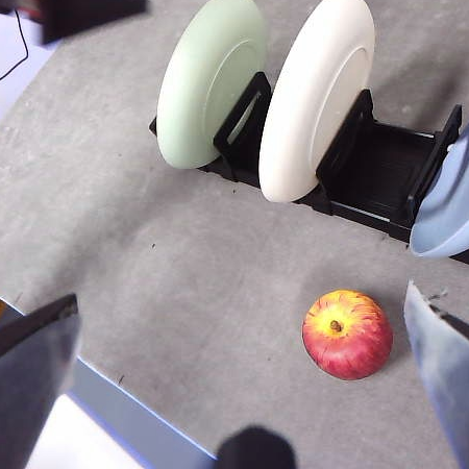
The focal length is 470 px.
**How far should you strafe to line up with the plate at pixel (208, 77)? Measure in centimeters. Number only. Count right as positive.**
-3.6

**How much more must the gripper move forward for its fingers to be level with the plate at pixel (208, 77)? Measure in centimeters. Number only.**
35.1

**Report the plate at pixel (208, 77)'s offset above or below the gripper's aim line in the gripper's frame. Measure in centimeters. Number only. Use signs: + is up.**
3.5

